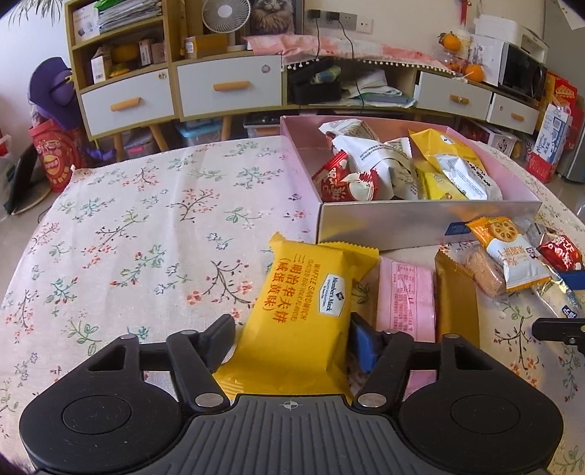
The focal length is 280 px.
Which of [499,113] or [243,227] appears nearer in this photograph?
[243,227]

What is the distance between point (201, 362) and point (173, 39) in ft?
3.41

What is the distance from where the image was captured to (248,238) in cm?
22.4

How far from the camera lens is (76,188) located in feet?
0.98

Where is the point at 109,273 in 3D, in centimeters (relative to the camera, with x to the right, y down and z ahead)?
(-15.1, 2.8, 19.1)

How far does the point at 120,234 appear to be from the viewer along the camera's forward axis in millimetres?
228

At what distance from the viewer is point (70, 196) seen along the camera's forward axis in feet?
0.93

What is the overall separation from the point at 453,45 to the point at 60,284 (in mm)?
1635

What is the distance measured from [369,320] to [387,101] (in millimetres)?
1069

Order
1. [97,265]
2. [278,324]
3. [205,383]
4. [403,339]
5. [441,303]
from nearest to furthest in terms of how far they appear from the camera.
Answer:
[205,383], [403,339], [278,324], [441,303], [97,265]

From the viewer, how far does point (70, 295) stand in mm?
171

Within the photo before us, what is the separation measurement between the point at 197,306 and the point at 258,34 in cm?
118.2

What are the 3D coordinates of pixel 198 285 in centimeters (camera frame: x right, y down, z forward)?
(-6.6, 3.3, 18.6)

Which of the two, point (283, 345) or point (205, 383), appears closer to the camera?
point (205, 383)

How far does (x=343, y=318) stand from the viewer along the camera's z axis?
12.0 centimetres

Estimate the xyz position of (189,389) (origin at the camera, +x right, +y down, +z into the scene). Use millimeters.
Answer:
(-27, 39, 61)

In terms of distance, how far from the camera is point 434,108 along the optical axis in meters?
1.00

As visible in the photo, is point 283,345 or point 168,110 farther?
point 168,110

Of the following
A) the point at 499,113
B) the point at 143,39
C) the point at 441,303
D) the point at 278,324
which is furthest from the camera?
the point at 499,113

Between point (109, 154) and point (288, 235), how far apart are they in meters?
1.04

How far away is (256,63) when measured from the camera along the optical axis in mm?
816

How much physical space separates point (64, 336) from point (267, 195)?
0.22 m

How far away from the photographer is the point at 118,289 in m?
0.18
